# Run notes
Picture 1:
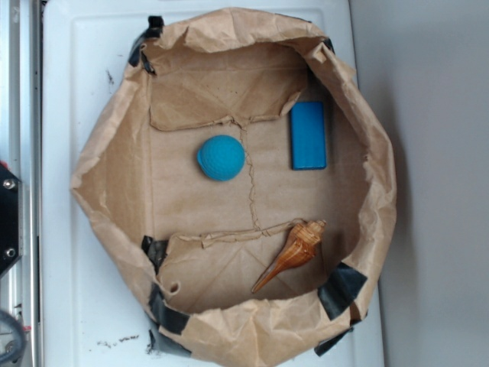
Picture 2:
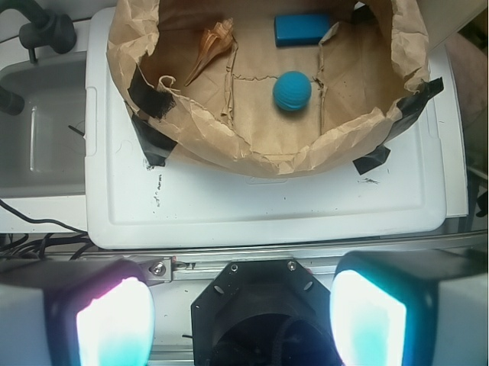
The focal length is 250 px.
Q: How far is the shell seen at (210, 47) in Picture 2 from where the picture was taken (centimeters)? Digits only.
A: 26.8
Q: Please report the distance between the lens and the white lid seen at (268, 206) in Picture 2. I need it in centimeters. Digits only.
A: 28.1
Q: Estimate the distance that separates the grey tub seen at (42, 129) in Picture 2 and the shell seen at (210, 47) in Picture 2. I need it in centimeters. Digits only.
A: 26.3
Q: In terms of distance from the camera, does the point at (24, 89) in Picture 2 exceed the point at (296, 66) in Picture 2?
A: Yep.
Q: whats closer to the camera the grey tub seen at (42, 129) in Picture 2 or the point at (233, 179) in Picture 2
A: point at (233, 179) in Picture 2
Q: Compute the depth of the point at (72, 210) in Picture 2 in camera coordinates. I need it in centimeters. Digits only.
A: 30.5
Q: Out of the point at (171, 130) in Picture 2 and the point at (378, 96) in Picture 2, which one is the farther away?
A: point at (378, 96) in Picture 2
